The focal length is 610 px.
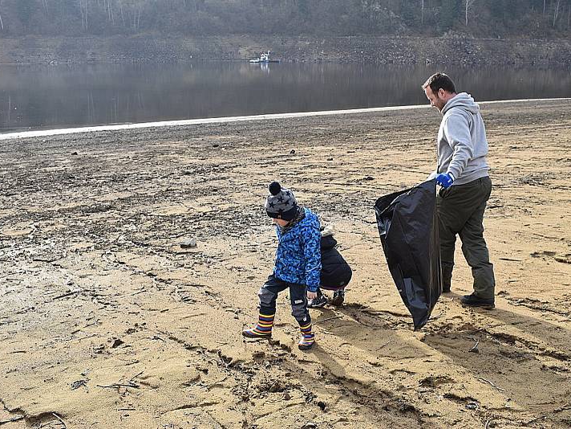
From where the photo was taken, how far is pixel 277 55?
77164mm

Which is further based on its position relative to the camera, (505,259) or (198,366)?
(505,259)

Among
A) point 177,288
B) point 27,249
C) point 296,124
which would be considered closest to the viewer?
point 177,288

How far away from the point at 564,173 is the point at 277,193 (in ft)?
22.7

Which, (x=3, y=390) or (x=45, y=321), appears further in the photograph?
(x=45, y=321)

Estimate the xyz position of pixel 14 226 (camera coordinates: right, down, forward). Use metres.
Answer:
(-3.26, 0.14, 7.43)

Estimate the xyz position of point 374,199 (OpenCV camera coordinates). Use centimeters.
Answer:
(120, -20, 830)

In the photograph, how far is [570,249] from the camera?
19.5 feet

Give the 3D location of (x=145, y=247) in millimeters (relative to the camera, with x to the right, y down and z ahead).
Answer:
(-1469, 350, 6462)

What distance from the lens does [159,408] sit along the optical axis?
3563 mm

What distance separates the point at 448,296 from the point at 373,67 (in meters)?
64.0

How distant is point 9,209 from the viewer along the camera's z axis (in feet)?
27.2

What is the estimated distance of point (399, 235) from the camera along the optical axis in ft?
14.0

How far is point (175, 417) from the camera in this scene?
11.4 feet

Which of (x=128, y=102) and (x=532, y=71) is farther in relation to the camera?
(x=532, y=71)

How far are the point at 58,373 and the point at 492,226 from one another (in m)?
4.83

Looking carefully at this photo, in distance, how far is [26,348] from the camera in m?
4.32

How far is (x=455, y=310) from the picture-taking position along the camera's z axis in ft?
15.6

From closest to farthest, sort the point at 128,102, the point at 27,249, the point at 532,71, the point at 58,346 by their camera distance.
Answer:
the point at 58,346
the point at 27,249
the point at 128,102
the point at 532,71

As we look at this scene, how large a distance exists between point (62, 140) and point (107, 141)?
200 centimetres

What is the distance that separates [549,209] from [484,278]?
3.27m

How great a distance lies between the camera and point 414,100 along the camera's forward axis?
30.6 m

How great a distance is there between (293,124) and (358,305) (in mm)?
15596
